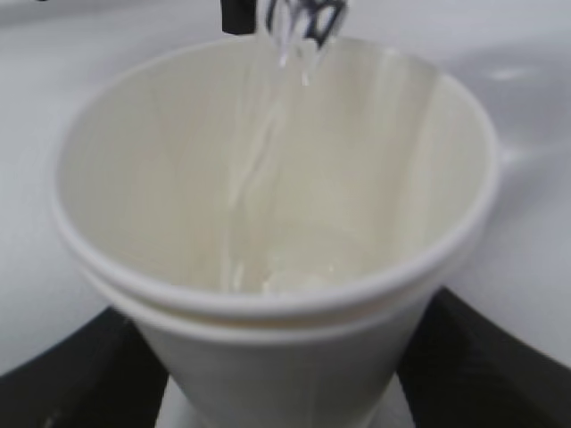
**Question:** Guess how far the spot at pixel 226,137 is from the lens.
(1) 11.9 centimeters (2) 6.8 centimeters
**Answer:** 1

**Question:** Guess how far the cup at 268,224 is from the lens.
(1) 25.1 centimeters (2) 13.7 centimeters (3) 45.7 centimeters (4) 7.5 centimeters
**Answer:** 2

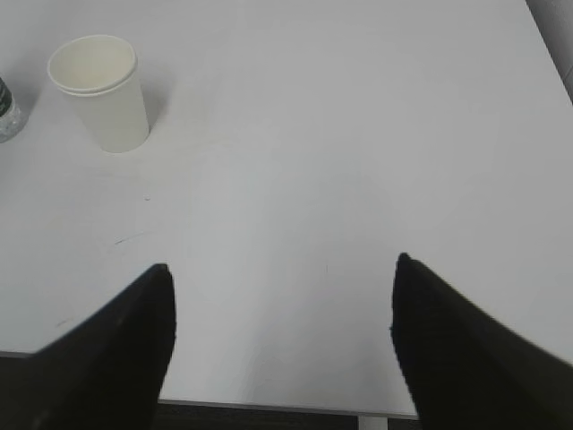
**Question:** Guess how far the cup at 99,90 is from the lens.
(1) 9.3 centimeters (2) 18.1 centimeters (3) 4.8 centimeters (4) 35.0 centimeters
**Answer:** 4

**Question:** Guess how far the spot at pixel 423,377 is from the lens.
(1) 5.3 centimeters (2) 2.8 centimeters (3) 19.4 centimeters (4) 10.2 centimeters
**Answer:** 4

